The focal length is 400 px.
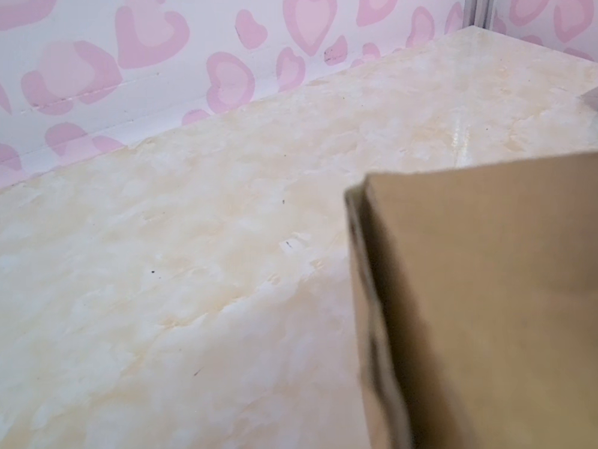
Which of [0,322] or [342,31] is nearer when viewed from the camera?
[0,322]

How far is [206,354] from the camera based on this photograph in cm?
23.0

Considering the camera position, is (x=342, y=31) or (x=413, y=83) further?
(x=342, y=31)

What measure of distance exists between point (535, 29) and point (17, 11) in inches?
23.64

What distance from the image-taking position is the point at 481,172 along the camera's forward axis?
0.060m

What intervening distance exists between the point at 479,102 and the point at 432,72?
90mm

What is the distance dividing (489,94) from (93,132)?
1.314ft

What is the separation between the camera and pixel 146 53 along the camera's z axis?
0.435 metres

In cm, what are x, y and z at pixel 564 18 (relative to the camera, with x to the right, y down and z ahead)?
(37.0, -26.9, 52.5)

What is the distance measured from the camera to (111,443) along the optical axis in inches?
7.91

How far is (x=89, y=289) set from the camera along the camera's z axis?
0.927 feet

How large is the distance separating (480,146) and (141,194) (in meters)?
0.289

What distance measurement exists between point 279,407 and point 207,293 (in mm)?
91

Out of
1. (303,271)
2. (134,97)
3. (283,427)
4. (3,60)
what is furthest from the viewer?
(134,97)

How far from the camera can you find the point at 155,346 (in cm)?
24.0

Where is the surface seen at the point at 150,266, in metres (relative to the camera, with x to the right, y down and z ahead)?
(-0.094, 0.028, 0.291)

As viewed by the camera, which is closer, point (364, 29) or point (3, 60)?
point (3, 60)

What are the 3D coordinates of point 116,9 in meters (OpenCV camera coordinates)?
(-0.151, -0.171, 0.410)

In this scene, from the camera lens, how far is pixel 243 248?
11.43 inches

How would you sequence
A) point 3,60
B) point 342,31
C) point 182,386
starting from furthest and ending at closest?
point 342,31, point 3,60, point 182,386

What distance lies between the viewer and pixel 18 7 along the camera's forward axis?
38.0 centimetres

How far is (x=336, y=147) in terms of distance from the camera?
376 mm

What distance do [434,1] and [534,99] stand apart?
253mm
